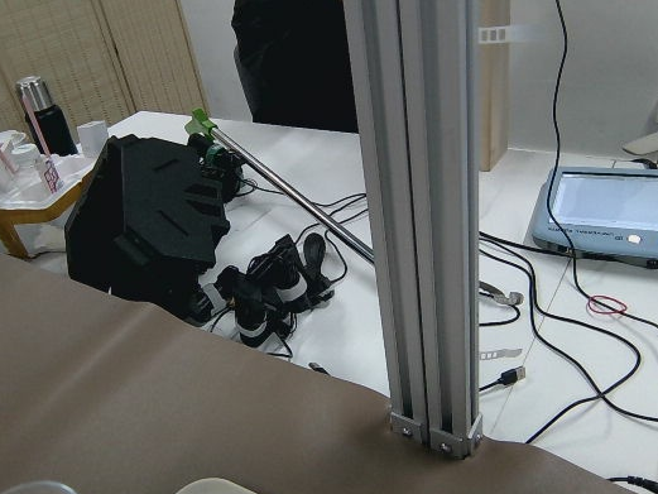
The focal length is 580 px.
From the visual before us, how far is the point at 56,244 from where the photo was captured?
962 millimetres

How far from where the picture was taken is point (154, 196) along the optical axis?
2.654ft

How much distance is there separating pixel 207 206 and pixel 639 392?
589 mm

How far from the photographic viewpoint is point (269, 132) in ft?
4.407

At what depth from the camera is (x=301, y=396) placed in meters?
0.529

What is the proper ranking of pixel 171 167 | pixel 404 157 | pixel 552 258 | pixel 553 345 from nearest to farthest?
pixel 404 157 < pixel 553 345 < pixel 552 258 < pixel 171 167

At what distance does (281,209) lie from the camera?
102.8 cm

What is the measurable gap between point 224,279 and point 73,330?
0.215m

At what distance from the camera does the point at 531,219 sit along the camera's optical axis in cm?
90.3

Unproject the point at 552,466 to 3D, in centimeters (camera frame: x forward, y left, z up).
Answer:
(43.6, -16.3, -16.1)

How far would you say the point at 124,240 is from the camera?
74.4 centimetres

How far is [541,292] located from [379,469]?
403 millimetres

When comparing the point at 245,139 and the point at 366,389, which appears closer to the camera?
the point at 366,389

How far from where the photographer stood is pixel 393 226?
1.213 ft

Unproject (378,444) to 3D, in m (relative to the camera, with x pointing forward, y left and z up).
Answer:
(0.475, -0.039, -0.159)

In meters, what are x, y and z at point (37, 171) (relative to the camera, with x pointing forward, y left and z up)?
(0.985, 0.503, 0.131)

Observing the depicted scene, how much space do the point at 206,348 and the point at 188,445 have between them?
0.119 m

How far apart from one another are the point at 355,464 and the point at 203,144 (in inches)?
29.99

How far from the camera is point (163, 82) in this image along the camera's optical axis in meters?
2.354

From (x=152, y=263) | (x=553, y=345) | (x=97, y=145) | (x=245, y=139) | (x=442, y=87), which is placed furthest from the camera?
(x=245, y=139)

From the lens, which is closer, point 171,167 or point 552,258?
point 552,258

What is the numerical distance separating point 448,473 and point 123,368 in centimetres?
33.8

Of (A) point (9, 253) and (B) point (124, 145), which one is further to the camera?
(A) point (9, 253)
